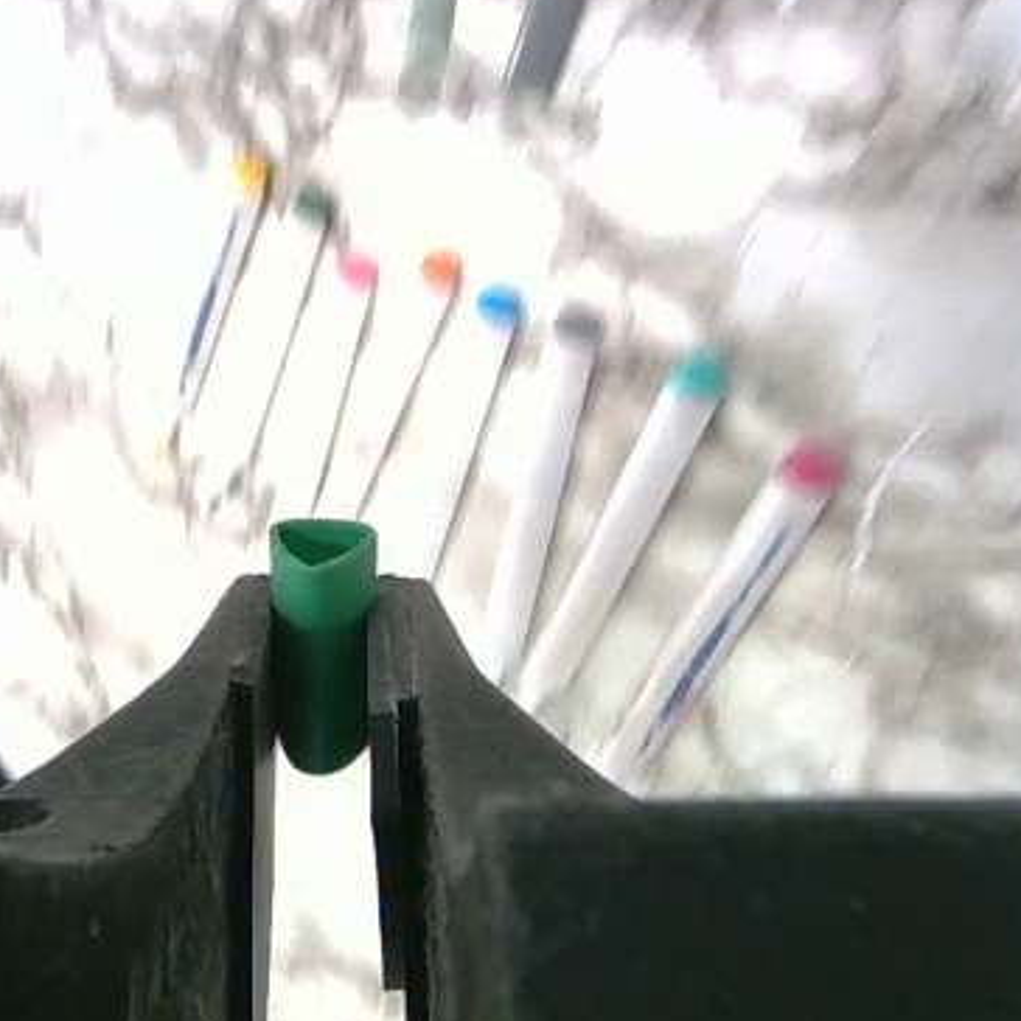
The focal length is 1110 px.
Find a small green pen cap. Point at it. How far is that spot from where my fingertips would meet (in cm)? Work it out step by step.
Where the fingertips would meet: at (333, 595), depth ≈ 14.9 cm
Small green pen cap: at (323, 624), depth ≈ 13.0 cm
Ahead = object depth - fingertip depth = 13.0 - 14.9 = -1.9 cm
Right of the fingertips ≈ 0.0 cm
Down from the fingertips ≈ 0.1 cm
Distance = sqrt(ahead^2 + right^2 + down^2) = sqrt((-1.9)^2 + 0.0^2 + 0.1^2) = 1.9 cm
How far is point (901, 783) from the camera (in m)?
0.230
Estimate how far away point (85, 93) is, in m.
0.440
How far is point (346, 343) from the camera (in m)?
0.341
